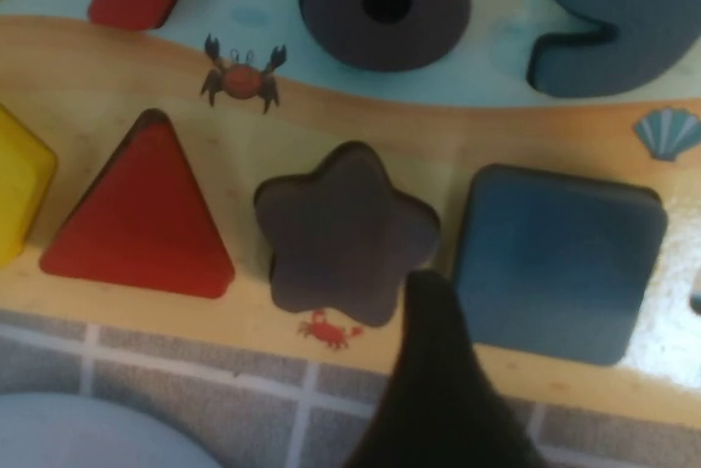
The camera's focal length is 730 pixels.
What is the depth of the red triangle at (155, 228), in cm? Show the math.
Actual size ≈ 3.4 cm
Opposite edges: (92, 184), (230, 281)
Size in pixels = √((230 - 92)² + (281 - 184)²) = 169 px
Distance = focal length · actual size / size in pixels = 730 · 3.4 / 169 = 14.7 cm
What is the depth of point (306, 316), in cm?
15.4
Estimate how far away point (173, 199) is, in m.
0.145
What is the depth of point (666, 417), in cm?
15.3
